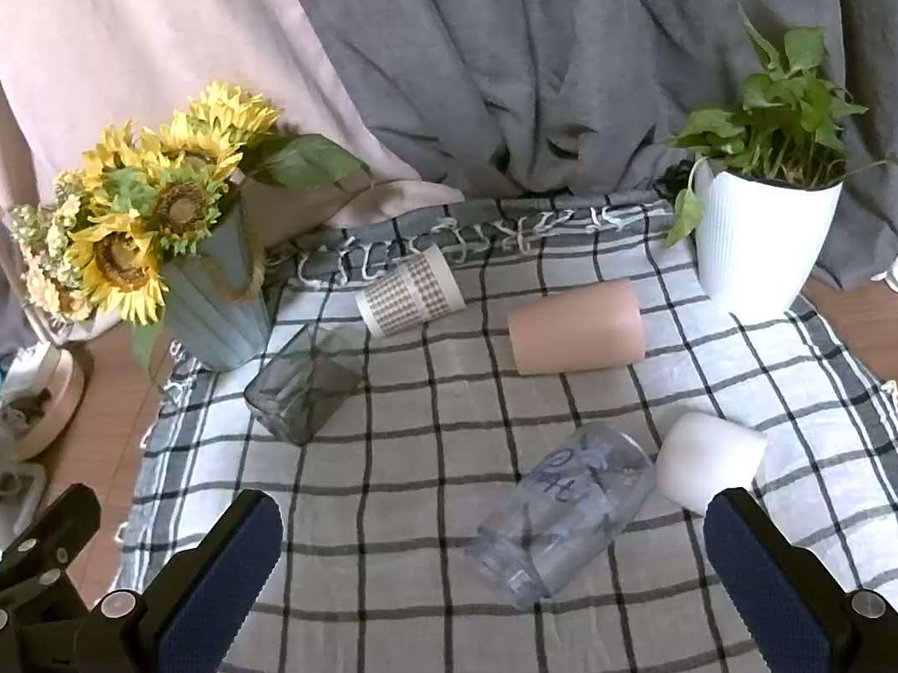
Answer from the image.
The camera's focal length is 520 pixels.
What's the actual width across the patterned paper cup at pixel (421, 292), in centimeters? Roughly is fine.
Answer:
~6 cm
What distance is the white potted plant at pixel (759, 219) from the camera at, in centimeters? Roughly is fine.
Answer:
~38 cm
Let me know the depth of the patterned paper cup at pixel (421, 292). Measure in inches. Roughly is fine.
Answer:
~19 in
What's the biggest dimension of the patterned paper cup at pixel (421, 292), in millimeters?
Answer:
~93 mm
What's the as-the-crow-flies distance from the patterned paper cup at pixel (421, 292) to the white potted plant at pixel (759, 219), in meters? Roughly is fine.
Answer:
~0.31 m
